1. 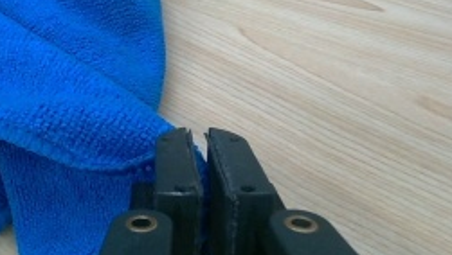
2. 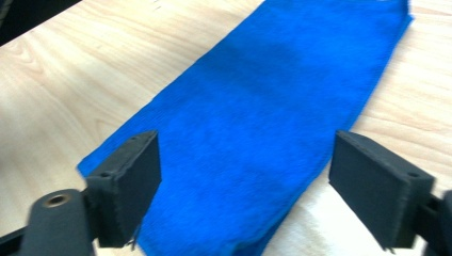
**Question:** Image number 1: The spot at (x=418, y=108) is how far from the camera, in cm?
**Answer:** Depth: 18.2 centimetres.

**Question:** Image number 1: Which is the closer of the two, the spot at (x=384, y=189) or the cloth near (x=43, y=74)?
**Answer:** The cloth near (x=43, y=74), I think.

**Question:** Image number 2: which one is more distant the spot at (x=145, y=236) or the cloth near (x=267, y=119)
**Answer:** The cloth near (x=267, y=119) is further away.

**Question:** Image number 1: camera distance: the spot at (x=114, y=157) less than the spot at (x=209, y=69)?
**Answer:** yep

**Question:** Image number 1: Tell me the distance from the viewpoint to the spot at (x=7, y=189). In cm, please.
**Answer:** 11.8 centimetres from the camera.

